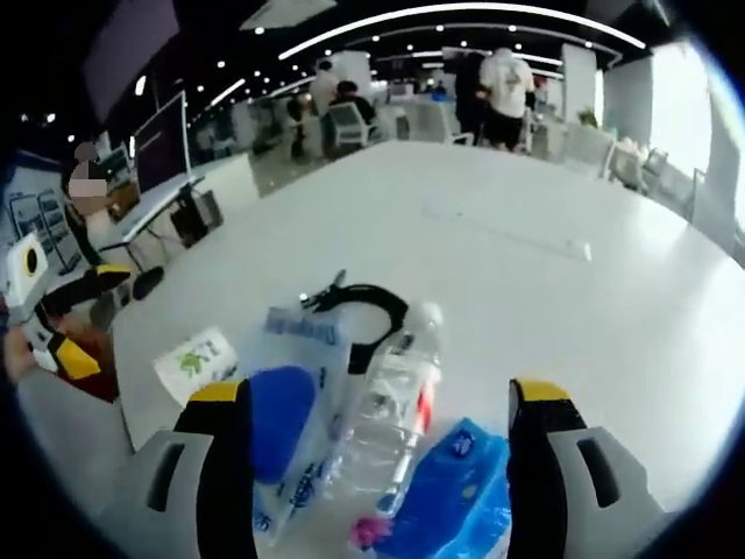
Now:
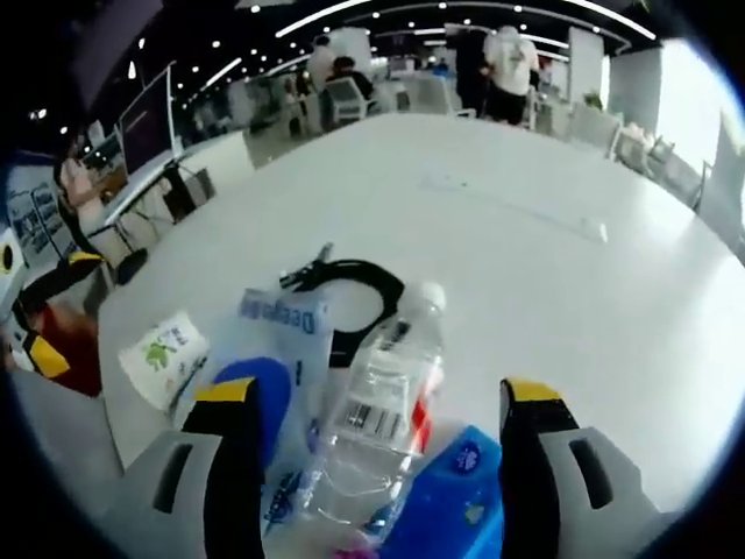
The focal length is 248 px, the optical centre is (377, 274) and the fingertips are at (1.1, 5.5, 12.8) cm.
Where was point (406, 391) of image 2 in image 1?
[411, 386]
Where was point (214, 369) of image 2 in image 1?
[241, 377]
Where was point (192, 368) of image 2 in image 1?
[223, 376]
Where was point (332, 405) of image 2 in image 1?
[351, 403]
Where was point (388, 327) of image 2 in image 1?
[396, 339]
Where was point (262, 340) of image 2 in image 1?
[287, 352]
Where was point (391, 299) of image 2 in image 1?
[397, 318]
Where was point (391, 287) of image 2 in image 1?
[397, 307]
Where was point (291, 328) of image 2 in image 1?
[315, 341]
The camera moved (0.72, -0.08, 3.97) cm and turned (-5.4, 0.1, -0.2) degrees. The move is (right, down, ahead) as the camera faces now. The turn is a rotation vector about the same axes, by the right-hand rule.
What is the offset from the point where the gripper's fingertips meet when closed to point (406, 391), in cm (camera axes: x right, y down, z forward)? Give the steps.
In image 1: (411, 386)
Lens distortion: small
With the camera's turn undone = (411, 386) rotated by (5.4, -0.1, 0.2) degrees = (409, 359)
Shift in y = 359 - 391 = -32 px
Pixels from centre = 359 - 274 = 85 px
Depth = (focal length * move down - pixels from centre * move ahead) / shift = (248 * (-0.08) - 85 * 3.97) / (-32) = (-19.84 - 337.45) / (-32) = -357.29 / (-32) = 11.2 cm
Right of the camera ≈ 1.4 cm
Down from the camera ≈ 5.8 cm
From the fingertips = (right, down, depth) - fingertips = (1.4, 5.8, 11.2) - (1.1, 5.5, 12.8) = (0.3, 0.3, -1.6) cm
Between the fingers? yes
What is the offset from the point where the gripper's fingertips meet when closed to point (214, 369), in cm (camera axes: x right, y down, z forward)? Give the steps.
In image 1: (241, 377)
Lens distortion: too large to triangulate
Depth by eye ≈ 16.2 cm
Right of the camera ≈ -13.5 cm
Down from the camera ≈ 7.9 cm
From the fingertips = (right, down, depth) - fingertips = (-13.5, 7.9, 16.2) - (1.1, 5.5, 12.8) = (-14.6, 2.4, 3.4) cm
Between the fingers? no
